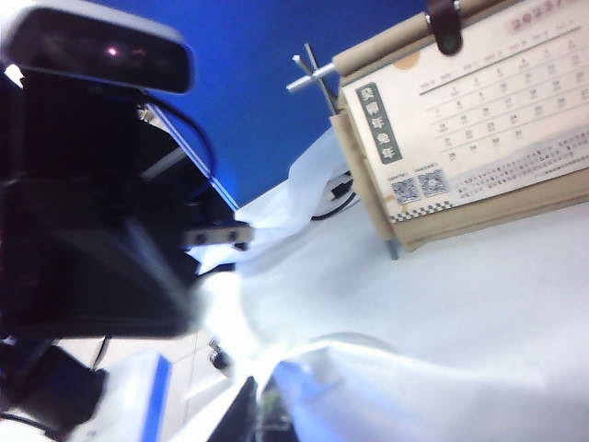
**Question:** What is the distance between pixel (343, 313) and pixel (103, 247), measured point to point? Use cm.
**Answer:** Estimated: 22.2 cm.

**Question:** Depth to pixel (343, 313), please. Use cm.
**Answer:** Approximately 32.9 cm.

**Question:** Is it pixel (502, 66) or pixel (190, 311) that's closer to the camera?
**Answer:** Pixel (190, 311), I think.

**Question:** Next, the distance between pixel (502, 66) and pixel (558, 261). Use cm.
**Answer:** roughly 12.7 cm

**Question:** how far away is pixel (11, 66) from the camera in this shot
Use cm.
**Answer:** I'd say 15.2 cm.

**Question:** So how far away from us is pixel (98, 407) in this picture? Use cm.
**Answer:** It's 41.2 cm away.

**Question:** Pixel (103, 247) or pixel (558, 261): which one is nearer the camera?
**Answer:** Pretty sure it's pixel (103, 247).

